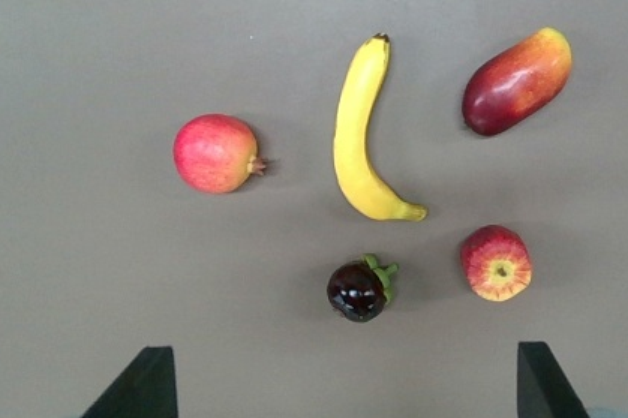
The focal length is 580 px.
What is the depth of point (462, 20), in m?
0.573
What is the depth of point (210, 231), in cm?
61.6
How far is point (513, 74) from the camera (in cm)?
52.3
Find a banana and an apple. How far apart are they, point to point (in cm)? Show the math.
Banana: at (367, 192), depth ~ 57.1 cm
Apple: at (496, 265), depth ~ 53.9 cm
Difference across the image ~ 13.7 cm
Depth difference = 57.1 - 53.9 = 3.2 cm
Distance = sqrt(difference across the image**2 + depth difference**2) = sqrt(13.7**2 + 3.2**2) = 14.1 cm
